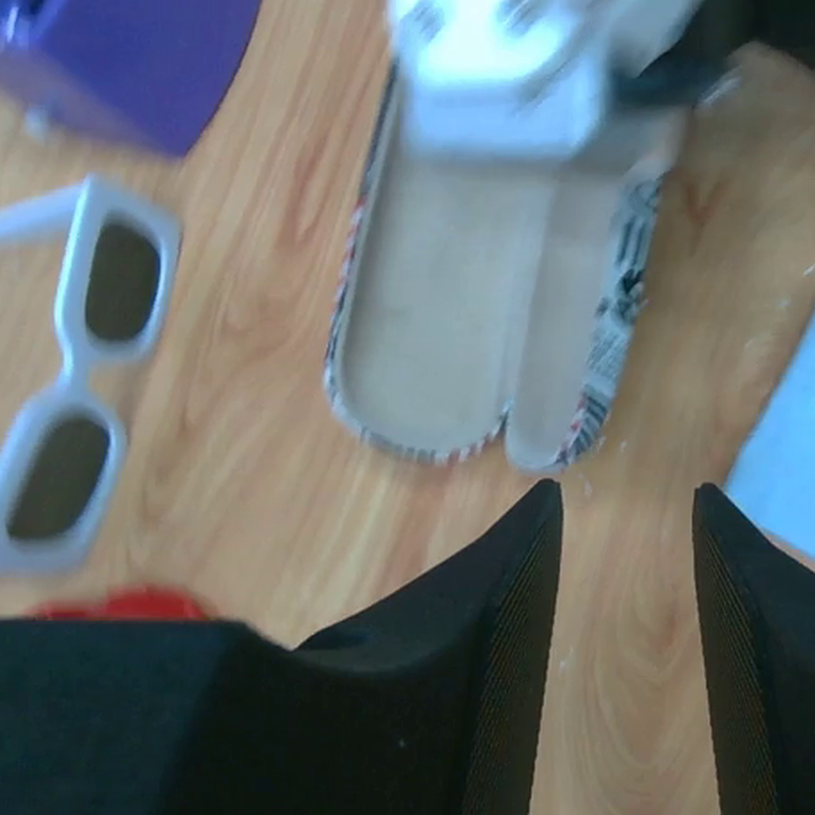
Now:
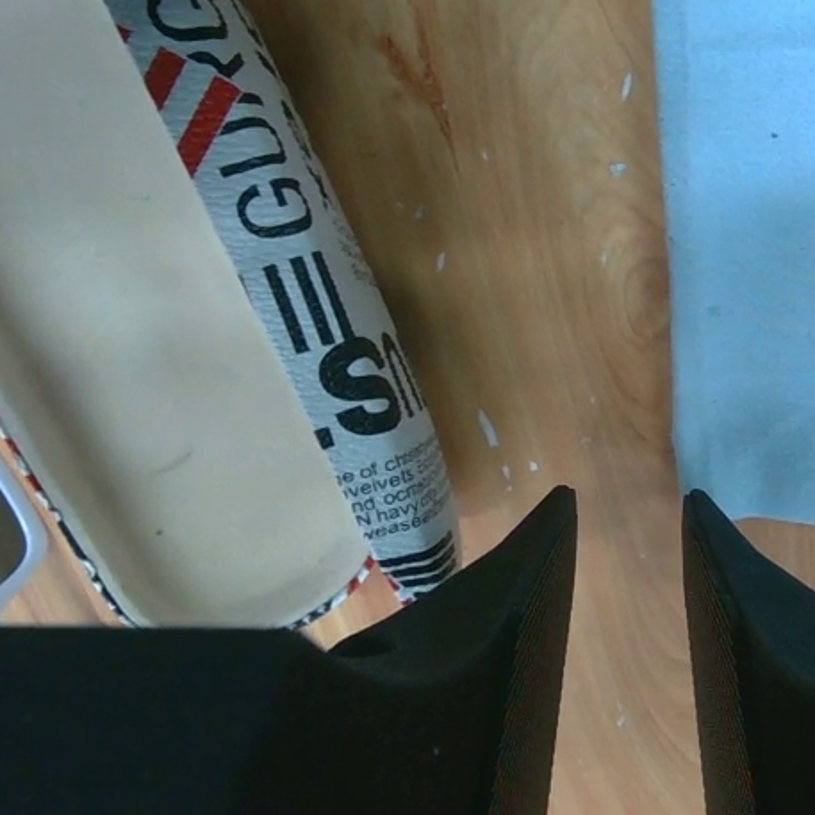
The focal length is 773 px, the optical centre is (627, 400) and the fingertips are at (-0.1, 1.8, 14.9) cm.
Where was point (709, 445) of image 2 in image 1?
[753, 476]
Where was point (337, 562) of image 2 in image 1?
[467, 430]
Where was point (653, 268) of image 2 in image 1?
[775, 360]
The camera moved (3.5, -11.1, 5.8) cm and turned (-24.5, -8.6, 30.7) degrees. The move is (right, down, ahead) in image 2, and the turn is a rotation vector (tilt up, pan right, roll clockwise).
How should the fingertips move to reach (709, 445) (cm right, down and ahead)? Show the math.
In image 1: (753, 476)
Lens distortion: small
Corrected for the turn = (753, 476) rotated by (24.5, 8.6, -30.7) degrees = (815, 28)
Parallax in y = 28 - 445 = -417 px
Pixels from centre = 28 - 400 = -372 px
Depth = (focal length * move down - pixels from centre * move ahead) / parallax = (773 * (-11.1) - (-372) * 5.8) / (-417) = (-8580.3 - (-2157.6)) / (-417) = -6422.7 / (-417) = 15.4 cm
Right of the camera = (x - centre x) * depth / focal length = (709 - 627) * 15.4 / 773 = 1.6 cm
Down from the camera = (y - centre y) * depth / focal length = (445 - 400) * 15.4 / 773 = 0.9 cm
From the fingertips = (right, down, depth) - fingertips = (1.6, 0.9, 15.4) - (-0.1, 1.8, 14.9) = (1.7, -0.9, 0.5) cm
Is that point where the fingertips would close? maybe
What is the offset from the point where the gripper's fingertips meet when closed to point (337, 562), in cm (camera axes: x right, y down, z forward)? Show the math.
In image 1: (467, 430)
Lens distortion: small
Corrected for the turn = (467, 430) rotated by (24.5, 8.6, -30.7) degrees = (525, 155)
Parallax in y = 155 - 562 = -407 px
Pixels from centre = 155 - 400 = -245 px
Depth = (focal length * move down - pixels from centre * move ahead) / parallax = (773 * (-11.1) - (-245) * 5.8) / (-407) = (-8580.3 - (-1421)) / (-407) = -7159.3 / (-407) = 17.6 cm
Right of the camera = (x - centre x) * depth / focal length = (337 - 627) * 17.6 / 773 = -6.6 cm
Down from the camera = (y - centre y) * depth / focal length = (562 - 400) * 17.6 / 773 = 3.7 cm
From the fingertips = (right, down, depth) - fingertips = (-6.6, 3.7, 17.6) - (-0.1, 1.8, 14.9) = (-6.5, 1.9, 2.7) cm
Is that point where the fingertips would close? no
